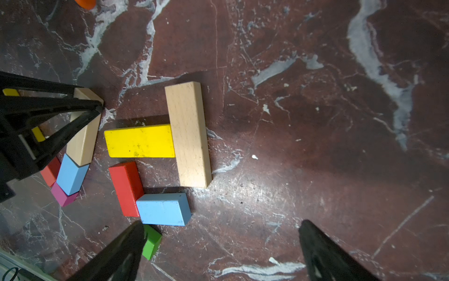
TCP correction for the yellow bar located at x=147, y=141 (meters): left 0.076, then up 0.014
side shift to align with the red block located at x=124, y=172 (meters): left 0.112
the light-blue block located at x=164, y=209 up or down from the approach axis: down
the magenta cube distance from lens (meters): 0.237
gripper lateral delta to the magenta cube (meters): left 0.237
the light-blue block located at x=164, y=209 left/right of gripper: left
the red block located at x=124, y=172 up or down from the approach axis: down
